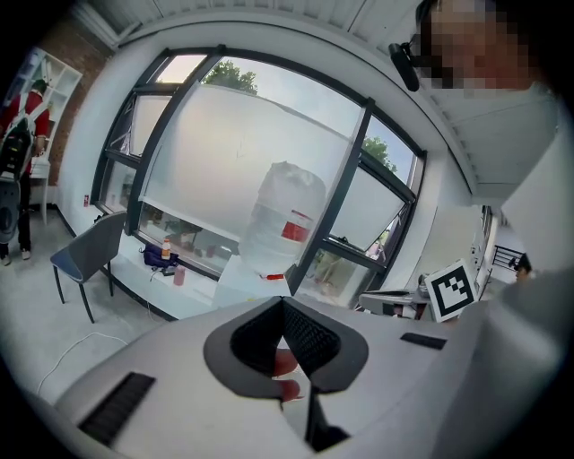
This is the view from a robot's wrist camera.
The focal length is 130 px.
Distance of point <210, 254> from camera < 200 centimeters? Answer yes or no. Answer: yes
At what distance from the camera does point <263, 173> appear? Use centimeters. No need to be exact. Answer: Depth: 101 centimeters.
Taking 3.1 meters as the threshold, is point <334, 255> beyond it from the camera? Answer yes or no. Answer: no
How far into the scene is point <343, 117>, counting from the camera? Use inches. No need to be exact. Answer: Maybe 39 inches.
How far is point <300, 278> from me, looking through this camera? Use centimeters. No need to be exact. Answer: Roughly 109 centimeters.
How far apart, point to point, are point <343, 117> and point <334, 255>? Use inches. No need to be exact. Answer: The distance is about 53 inches.
